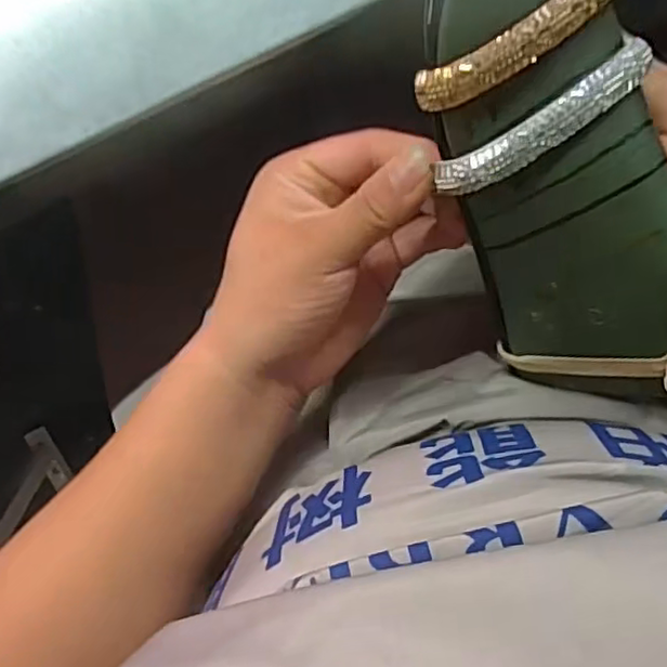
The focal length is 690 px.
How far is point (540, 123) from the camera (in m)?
0.243
